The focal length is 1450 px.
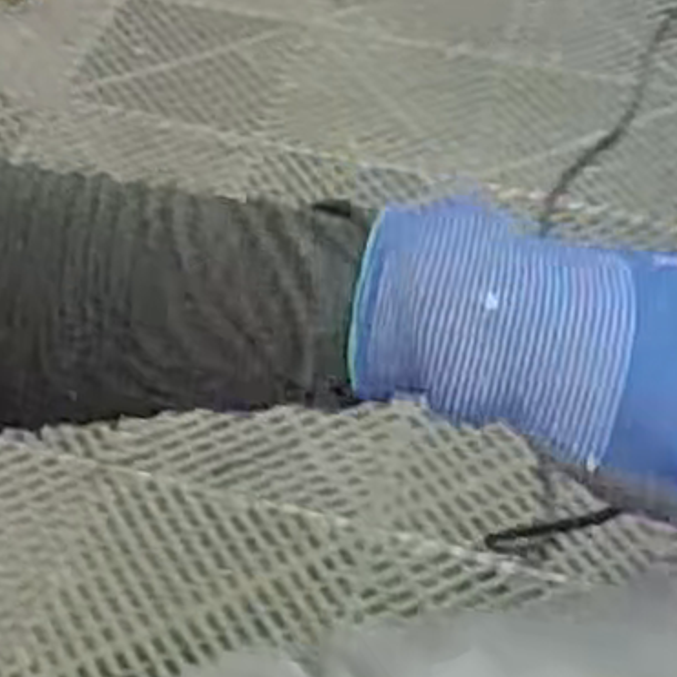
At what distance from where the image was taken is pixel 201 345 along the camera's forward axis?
0.426 metres

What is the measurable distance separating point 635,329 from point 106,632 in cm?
61.7

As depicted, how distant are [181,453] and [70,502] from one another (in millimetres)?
84

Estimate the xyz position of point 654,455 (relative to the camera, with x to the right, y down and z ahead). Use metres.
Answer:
(0.085, 0.031, 0.397)

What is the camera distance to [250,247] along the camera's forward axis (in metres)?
0.416

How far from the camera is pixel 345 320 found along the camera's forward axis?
1.350ft

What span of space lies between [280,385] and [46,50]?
1028 millimetres

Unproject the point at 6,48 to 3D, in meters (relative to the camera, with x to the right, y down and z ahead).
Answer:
(-0.321, -0.280, 1.379)

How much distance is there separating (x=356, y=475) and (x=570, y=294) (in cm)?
63.2

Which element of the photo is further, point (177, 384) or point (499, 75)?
point (499, 75)

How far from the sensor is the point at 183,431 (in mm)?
1027

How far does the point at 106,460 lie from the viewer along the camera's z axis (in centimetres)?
102.3

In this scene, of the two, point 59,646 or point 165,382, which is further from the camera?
point 59,646

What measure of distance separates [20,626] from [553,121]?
691mm

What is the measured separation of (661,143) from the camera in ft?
4.298

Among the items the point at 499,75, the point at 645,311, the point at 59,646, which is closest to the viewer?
the point at 645,311

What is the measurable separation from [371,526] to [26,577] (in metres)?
0.234

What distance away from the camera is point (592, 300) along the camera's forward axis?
0.403 metres

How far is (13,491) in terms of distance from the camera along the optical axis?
39.64 inches

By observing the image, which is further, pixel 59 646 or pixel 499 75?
pixel 499 75

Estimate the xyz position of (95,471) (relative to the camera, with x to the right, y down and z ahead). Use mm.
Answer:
(-170, 93, 1016)

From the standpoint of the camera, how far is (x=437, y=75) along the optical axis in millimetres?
1379

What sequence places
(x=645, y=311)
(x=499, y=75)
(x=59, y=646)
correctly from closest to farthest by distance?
1. (x=645, y=311)
2. (x=59, y=646)
3. (x=499, y=75)
